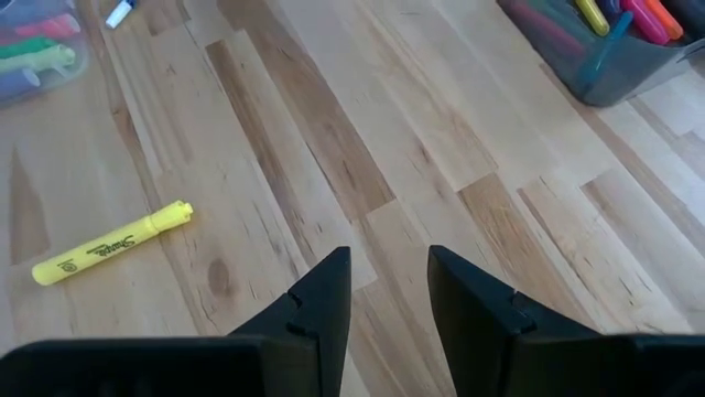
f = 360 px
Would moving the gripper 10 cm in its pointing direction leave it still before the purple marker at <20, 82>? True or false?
true
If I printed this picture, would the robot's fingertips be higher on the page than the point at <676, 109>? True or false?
False.
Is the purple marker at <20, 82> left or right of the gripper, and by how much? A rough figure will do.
Something like 33 cm left.
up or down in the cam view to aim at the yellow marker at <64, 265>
Down.
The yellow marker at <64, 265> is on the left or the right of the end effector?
Left for the yellow marker at <64, 265>.
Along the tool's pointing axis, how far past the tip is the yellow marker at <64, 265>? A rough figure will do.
The yellow marker at <64, 265>: 14 cm.
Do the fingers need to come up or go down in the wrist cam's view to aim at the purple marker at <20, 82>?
Up, in the camera frame.
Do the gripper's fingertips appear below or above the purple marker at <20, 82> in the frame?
In the frame, the gripper's fingertips are below the purple marker at <20, 82>.
